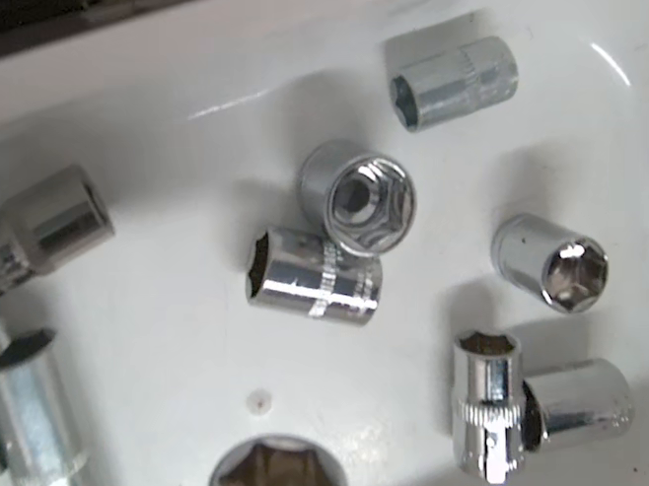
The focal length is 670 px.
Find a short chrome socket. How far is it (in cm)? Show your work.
Position in the image: (355, 186)
Edges: (307, 159), (406, 233)
Span in the image = √((406 − 307)² + (233 − 159)²) = 124 px
Physical span ≈ 2.4 cm
Distance from the camera = focal length × physical span ÷ span in the image = 670 × 2.4 ÷ 124 = 13.0 cm
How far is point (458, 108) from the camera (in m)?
0.141
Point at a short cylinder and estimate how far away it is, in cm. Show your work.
Position in the image: (461, 80)
Edges: (394, 104), (515, 62)
Span in the image = √((515 − 394)² + (104 − 62)²) = 128 px
Physical span ≈ 2.6 cm
Distance from the camera = focal length × physical span ÷ span in the image = 670 × 2.6 ÷ 128 = 13.6 cm
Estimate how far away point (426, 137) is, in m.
0.149
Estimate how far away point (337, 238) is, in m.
0.132
